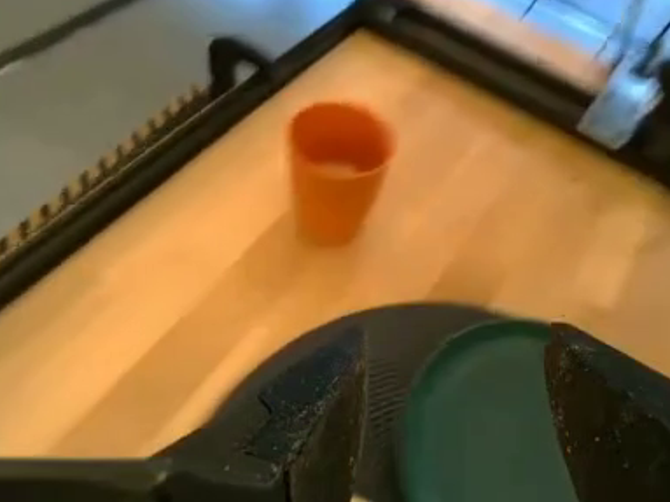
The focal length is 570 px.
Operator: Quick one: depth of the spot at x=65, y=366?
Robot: 16.0 inches
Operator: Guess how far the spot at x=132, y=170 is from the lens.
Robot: 19.3 inches
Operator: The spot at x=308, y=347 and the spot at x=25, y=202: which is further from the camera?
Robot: The spot at x=25, y=202
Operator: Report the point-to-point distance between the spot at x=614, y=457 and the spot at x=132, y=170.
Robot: 18.6 inches
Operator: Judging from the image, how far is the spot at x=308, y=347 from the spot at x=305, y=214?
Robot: 4.1 inches
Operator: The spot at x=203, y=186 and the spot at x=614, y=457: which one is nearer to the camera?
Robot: The spot at x=614, y=457
